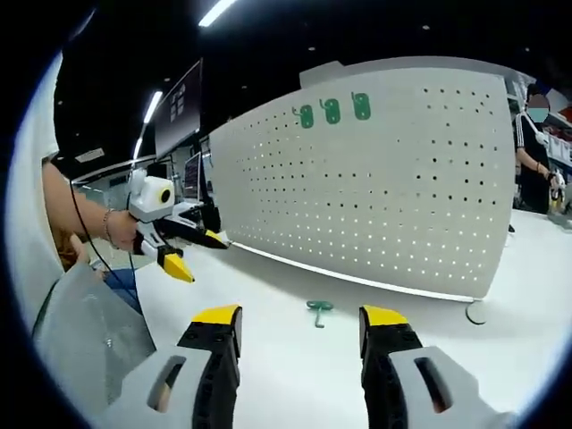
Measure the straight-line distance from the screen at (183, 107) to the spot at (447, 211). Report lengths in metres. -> about 0.967 m
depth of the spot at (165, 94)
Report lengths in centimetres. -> about 202.5 cm
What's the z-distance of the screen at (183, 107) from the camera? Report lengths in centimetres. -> about 62.3 cm
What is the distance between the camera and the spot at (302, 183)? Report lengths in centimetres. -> about 35.7 cm
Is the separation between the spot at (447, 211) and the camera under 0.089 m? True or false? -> false
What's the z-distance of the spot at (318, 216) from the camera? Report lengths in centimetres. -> about 35.9 cm
